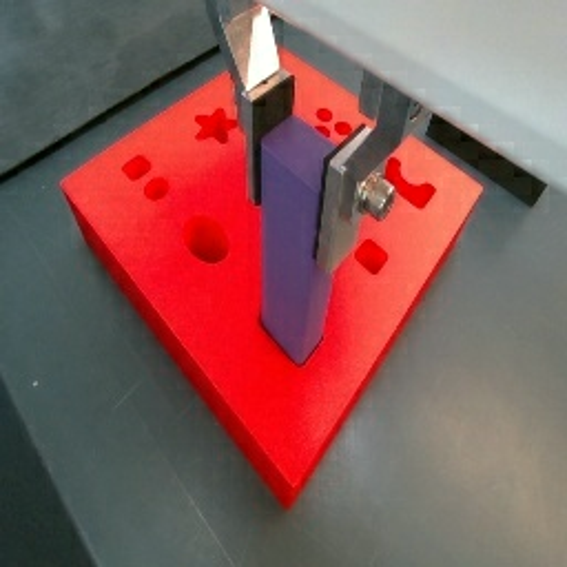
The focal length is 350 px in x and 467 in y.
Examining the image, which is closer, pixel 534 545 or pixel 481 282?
pixel 534 545

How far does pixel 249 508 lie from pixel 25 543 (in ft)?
0.360

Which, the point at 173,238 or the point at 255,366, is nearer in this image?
the point at 255,366

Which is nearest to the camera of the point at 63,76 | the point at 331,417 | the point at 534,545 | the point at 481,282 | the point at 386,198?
the point at 386,198

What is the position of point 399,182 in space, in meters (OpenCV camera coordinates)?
(0.097, -0.061, 0.272)

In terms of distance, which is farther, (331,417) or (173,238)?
(173,238)

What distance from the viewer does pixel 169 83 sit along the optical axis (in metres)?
0.394

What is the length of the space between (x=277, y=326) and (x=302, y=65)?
8.99 inches

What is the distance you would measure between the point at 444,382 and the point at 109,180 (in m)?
0.264

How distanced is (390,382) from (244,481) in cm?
11.2

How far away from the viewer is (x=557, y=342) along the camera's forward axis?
267 millimetres

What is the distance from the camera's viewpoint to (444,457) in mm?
223

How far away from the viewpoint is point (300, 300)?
16.0 centimetres

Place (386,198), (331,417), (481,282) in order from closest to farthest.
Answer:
(386,198), (331,417), (481,282)

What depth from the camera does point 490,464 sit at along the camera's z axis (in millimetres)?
222

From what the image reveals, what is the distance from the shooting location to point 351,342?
202 millimetres

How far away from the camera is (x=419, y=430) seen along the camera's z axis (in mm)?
230

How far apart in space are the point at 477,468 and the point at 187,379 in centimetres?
19.5

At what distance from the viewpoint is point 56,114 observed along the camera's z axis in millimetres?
329

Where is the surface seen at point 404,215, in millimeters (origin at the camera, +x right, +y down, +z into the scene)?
(92, -38, 249)

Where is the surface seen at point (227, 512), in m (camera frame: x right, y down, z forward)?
(-0.029, 0.099, 0.201)

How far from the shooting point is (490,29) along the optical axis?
5.7cm

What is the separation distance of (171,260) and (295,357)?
93mm
